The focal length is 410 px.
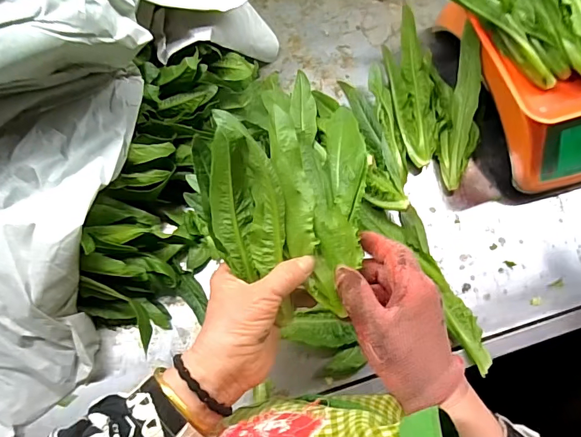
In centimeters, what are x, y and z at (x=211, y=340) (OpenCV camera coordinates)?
(-5.9, 9.1, 30.7)

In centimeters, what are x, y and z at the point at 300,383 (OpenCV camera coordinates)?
(1.1, 18.9, 47.3)

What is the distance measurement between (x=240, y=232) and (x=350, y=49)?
1.274 feet

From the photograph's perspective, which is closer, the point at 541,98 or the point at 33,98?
the point at 33,98

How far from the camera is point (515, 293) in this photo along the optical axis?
0.506 meters

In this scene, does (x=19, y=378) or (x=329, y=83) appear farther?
(x=329, y=83)

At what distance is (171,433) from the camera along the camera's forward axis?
0.946 ft

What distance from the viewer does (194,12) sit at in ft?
1.521

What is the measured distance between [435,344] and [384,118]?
329 mm

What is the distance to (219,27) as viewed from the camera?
48.5cm

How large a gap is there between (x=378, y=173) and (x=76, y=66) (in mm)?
352

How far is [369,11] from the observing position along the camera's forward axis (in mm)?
625

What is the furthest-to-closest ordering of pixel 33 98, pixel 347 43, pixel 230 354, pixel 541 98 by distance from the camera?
pixel 347 43 > pixel 541 98 > pixel 33 98 > pixel 230 354

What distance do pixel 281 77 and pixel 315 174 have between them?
271 mm

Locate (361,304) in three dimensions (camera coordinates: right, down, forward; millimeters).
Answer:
(54, 65, 314)

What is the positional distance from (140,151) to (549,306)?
0.514 m

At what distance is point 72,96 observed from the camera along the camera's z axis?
0.432m

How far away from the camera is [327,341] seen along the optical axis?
467 mm

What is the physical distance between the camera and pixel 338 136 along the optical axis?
383 mm

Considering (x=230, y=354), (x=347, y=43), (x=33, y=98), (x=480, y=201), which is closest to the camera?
(x=230, y=354)

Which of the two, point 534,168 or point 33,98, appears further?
point 534,168

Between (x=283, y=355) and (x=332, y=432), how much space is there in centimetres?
19.9

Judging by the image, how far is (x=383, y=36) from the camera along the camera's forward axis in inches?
24.17
